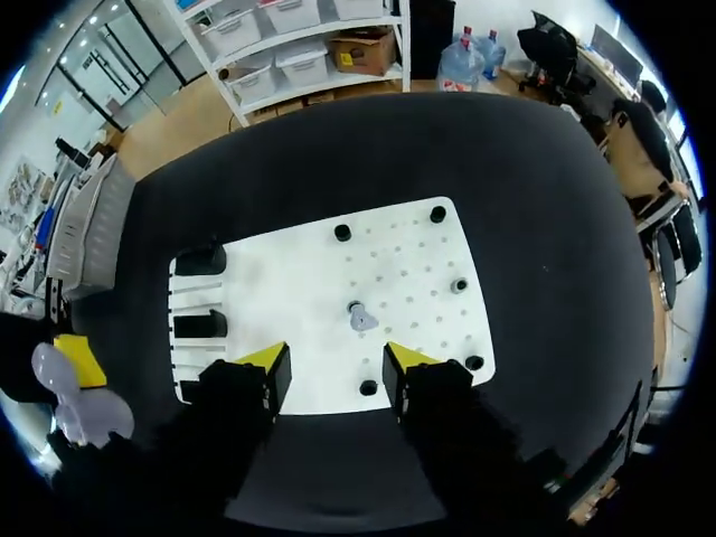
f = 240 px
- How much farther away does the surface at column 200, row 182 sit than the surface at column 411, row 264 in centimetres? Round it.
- 8 centimeters.
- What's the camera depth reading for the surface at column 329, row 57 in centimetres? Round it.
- 110 centimeters.
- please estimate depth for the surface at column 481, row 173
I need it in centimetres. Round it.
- 20 centimeters.
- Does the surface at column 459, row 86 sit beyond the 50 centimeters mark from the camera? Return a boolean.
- True
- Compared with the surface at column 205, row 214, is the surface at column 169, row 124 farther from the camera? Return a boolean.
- True
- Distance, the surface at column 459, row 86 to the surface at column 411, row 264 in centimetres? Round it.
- 153 centimeters.
